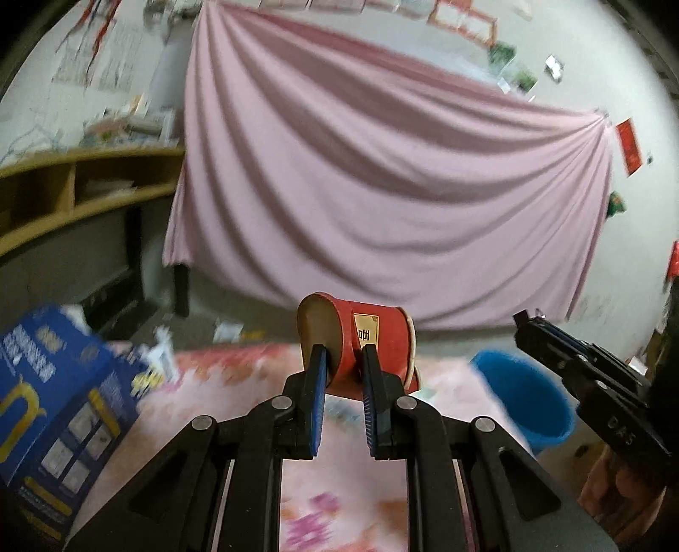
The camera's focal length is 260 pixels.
1. Is the camera closer to pixel (186, 165) than to pixel (315, 392)?
No
2. What's the distance to pixel (251, 402) from the camera position? No need to be exact.
Approximately 22 centimetres
3. What is the distance between the camera and pixel (233, 81)? No need to be exact.
Approximately 59 centimetres
4. Is the separation between pixel (244, 260) and the camera under 200 centimetres?
Yes
5. what depth is pixel (166, 106) at
No need to be exact.
Approximately 65 centimetres
6. Give me the direct distance from pixel (315, 392) to pixel (166, 106). No need to be exact.
Approximately 113 centimetres
